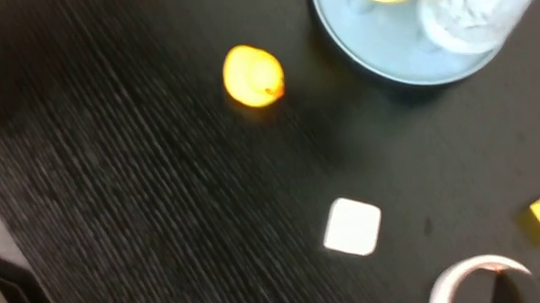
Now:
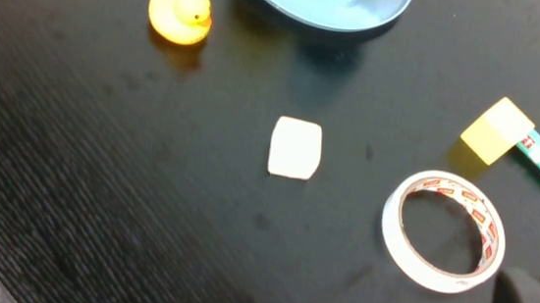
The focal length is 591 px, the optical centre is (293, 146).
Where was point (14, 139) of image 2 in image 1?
[96, 210]
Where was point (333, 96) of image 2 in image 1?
[399, 160]
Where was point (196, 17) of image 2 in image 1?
[267, 89]
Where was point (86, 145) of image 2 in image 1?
[159, 216]
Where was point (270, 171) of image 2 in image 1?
[326, 246]
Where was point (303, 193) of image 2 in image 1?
[357, 269]
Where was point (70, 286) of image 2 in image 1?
out of view
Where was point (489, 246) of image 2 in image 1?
out of view
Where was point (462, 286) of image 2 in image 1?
out of view
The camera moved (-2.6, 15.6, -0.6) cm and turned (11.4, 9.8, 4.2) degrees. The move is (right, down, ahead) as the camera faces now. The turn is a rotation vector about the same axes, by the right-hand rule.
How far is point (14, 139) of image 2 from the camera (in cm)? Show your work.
In image 1: (96, 210)
Lens distortion: small
Corrected for the turn = (96, 210) rotated by (-11.4, -9.8, -4.2) degrees = (-27, 364)
Disparity in y = 364 - 139 = 225 px
Pixels from centre = 364 - 146 = 218 px
Depth = (focal length * move down - pixels from centre * move ahead) / disparity = (591 * 15.6 - 218 * (-0.6)) / 225 = (9219.6 - (-130.8)) / 225 = 9350.4 / 225 = 41.6 cm
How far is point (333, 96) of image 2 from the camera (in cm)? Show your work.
In image 1: (399, 160)
Lens distortion: small
Corrected for the turn = (399, 160) rotated by (-11.4, -9.8, -4.2) degrees = (303, 275)
Disparity in y = 275 - 96 = 179 px
Pixels from centre = 275 - 146 = 129 px
Depth = (focal length * move down - pixels from centre * move ahead) / disparity = (591 * 15.6 - 129 * (-0.6)) / 179 = (9219.6 - (-77.4)) / 179 = 9297 / 179 = 51.9 cm
